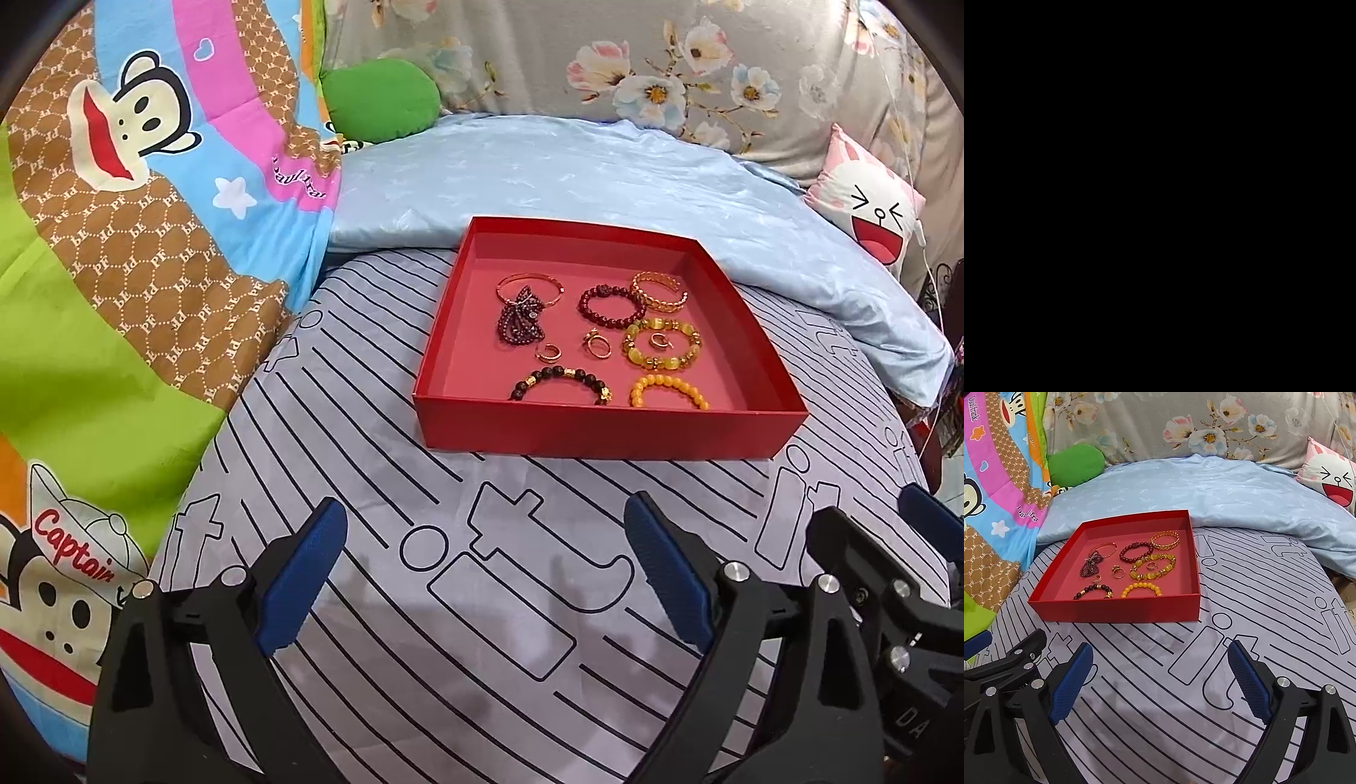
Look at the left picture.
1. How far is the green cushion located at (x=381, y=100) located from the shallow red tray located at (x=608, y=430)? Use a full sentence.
A straight line from the green cushion located at (x=381, y=100) to the shallow red tray located at (x=608, y=430) would be 93.5 cm long.
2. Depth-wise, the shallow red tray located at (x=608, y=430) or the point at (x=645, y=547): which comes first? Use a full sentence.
Measured from the camera, the closer of the shallow red tray located at (x=608, y=430) and the point at (x=645, y=547) is the point at (x=645, y=547).
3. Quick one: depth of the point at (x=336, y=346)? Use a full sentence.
The point at (x=336, y=346) is at a depth of 28.5 cm.
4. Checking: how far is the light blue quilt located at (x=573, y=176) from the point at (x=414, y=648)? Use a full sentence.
The actual distance between the light blue quilt located at (x=573, y=176) and the point at (x=414, y=648) is close to 58.7 cm.
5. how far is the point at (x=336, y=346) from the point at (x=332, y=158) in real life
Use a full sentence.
The distance of the point at (x=332, y=158) from the point at (x=336, y=346) is about 42.6 cm.
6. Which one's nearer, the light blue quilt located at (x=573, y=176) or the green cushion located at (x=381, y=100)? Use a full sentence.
When the light blue quilt located at (x=573, y=176) and the green cushion located at (x=381, y=100) are compared by distance to the camera, the closer is the light blue quilt.
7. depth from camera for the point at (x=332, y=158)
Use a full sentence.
The point at (x=332, y=158) is at a depth of 49.0 cm.
